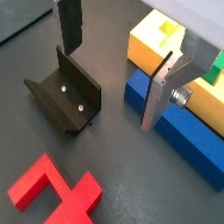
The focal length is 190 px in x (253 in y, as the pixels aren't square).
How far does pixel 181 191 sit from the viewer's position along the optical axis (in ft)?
0.98

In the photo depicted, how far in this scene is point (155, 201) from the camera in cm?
28.9

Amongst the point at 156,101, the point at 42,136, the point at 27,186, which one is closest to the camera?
the point at 156,101

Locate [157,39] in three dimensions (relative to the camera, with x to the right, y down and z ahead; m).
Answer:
(0.089, -0.106, 0.375)

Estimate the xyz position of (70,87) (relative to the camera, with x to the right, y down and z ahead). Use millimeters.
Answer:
(-83, -37, 371)

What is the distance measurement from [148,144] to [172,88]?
0.24 meters

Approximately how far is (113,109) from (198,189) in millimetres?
175

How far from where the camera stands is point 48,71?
0.39m

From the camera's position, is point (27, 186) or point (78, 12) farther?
point (27, 186)

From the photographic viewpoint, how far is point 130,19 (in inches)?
19.24

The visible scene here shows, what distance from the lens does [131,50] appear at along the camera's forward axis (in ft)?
1.32

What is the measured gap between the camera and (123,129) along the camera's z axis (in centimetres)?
34.2

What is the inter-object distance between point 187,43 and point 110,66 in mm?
325

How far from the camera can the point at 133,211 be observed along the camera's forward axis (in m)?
0.28

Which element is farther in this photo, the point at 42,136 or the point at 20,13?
the point at 20,13

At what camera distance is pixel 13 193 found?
248 mm

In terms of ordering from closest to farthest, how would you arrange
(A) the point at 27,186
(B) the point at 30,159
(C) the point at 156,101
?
(C) the point at 156,101
(A) the point at 27,186
(B) the point at 30,159

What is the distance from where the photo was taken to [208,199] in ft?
0.98

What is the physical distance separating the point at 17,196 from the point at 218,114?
1.103ft

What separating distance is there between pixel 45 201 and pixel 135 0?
0.45 meters

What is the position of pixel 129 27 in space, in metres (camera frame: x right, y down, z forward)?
(0.043, -0.158, 0.474)

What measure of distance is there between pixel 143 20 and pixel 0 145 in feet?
1.10

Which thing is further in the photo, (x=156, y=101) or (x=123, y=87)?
(x=123, y=87)
